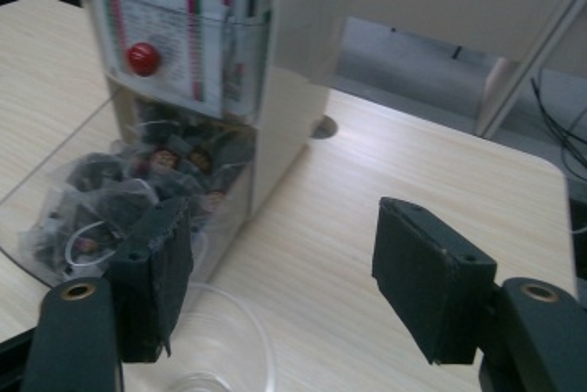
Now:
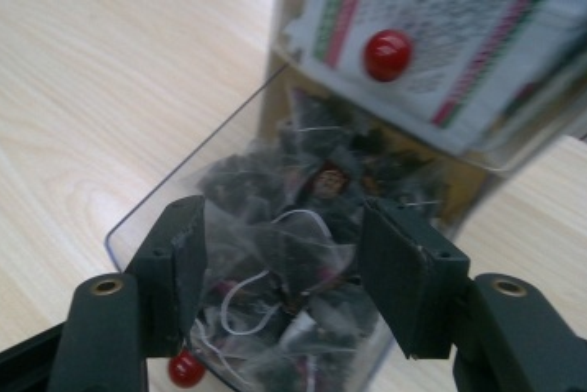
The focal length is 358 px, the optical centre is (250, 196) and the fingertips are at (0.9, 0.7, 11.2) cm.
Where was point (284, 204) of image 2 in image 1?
[126, 179]
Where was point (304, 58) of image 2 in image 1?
[117, 73]
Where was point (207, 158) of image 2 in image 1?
[68, 156]
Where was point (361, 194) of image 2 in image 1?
[192, 166]
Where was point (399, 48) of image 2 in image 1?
[147, 52]
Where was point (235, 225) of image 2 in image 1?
[88, 199]
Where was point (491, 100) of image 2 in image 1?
[213, 76]
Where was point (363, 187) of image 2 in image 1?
[191, 161]
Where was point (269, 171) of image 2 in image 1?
[119, 159]
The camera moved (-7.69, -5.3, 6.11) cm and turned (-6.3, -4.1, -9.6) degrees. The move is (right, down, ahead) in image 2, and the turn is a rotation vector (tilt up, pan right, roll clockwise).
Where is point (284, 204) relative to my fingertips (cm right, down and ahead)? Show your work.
Same point in image 1: (126, 179)
Lens distortion: small
With the camera's turn undone = (126, 179) rotated by (6.3, 4.1, 9.6) degrees = (160, 122)
Parallax in x = 160 - 284 = -124 px
Pixels from centre = 160 - 250 = -90 px
Depth = (focal length · move right - pixels from centre · move ahead) / parallax = (358 · (-7.69) - (-90) · 6.11) / (-124) = (-2753.02 - (-549.9)) / (-124) = -2203.12 / (-124) = 17.8 cm
Right of the camera = (x - centre x) · depth / focal length = (284 - 250) · 17.8 / 358 = 1.7 cm
Down from the camera = (y - centre y) · depth / focal length = (204 - 196) · 17.8 / 358 = 0.4 cm
From the fingertips = (right, down, depth) - fingertips = (1.7, 0.4, 17.8) - (0.9, 0.7, 11.2) = (0.8, -0.3, 6.6) cm
Between the fingers? no
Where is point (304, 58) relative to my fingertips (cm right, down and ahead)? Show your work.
Same point in image 1: (117, 73)
Lens distortion: small
With the camera's turn undone = (117, 73) rotated by (6.3, 4.1, 9.6) degrees = (166, 11)
Parallax in x = 166 - 304 = -138 px
Pixels from centre = 166 - 250 = -84 px
Depth = (focal length · move right - pixels from centre · move ahead) / parallax = (358 · (-7.69) - (-84) · 6.11) / (-138) = (-2753.02 - (-513.24)) / (-138) = -2239.78 / (-138) = 16.2 cm
Right of the camera = (x - centre x) · depth / focal length = (304 - 250) · 16.2 / 358 = 2.4 cm
Down from the camera = (y - centre y) · depth / focal length = (58 - 196) · 16.2 / 358 = -6.2 cm
From the fingertips = (right, down, depth) - fingertips = (2.4, -6.2, 16.2) - (0.9, 0.7, 11.2) = (1.5, -6.9, 5.0) cm
Between the fingers? no
